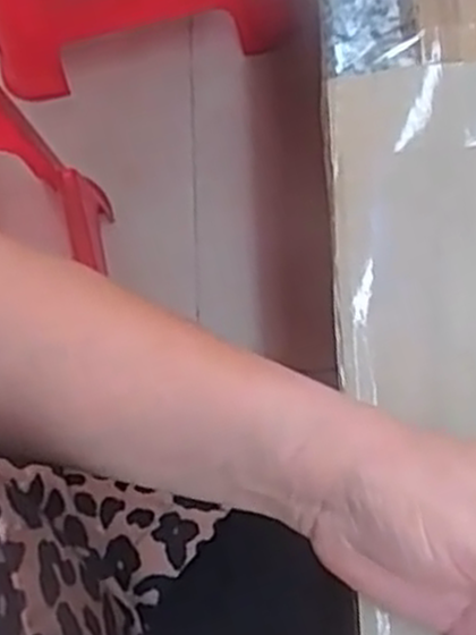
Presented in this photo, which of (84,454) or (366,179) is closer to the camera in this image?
(84,454)

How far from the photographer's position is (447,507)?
25.0 cm

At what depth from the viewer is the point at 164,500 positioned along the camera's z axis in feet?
1.467

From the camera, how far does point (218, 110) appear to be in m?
1.228

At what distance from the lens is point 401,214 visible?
1.146 feet

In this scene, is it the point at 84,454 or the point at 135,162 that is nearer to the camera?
the point at 84,454

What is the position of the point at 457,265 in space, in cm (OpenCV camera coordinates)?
(8.5, -2.0, 34.0)

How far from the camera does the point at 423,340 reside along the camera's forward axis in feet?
1.095

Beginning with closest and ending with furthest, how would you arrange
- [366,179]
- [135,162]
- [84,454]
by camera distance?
[84,454], [366,179], [135,162]

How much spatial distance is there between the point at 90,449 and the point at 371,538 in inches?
4.08

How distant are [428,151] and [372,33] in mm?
62

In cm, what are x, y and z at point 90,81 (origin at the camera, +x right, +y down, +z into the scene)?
(-19.2, -31.0, 126.1)

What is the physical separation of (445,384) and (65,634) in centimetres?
16.1

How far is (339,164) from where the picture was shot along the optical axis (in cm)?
35.8

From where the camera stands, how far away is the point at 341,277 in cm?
34.6

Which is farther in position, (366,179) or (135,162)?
(135,162)

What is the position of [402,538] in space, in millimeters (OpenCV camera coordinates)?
(49, 65, 255)

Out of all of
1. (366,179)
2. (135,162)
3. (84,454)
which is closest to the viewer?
(84,454)

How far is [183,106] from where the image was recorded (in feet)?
4.200

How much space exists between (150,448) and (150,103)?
40.69 inches

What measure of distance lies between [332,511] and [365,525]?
0.60 inches

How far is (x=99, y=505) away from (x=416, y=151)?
0.759 ft

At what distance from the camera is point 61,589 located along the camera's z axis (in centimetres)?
25.8
